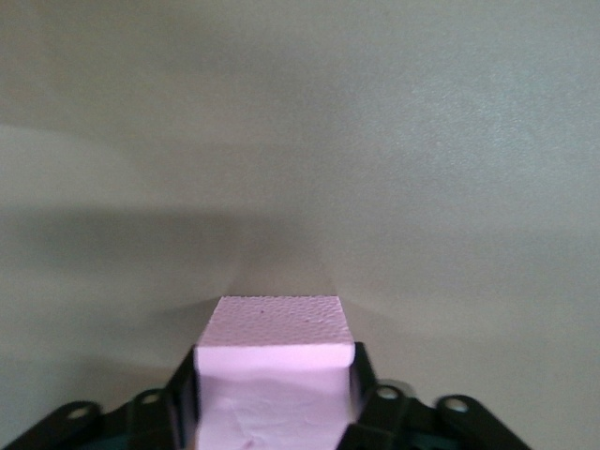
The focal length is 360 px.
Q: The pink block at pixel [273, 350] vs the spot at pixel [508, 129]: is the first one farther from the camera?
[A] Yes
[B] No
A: B
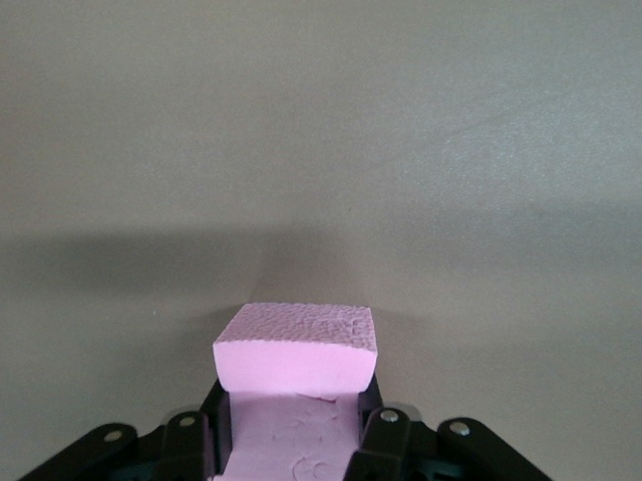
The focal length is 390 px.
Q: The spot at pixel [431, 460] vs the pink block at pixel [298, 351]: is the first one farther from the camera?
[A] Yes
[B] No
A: B
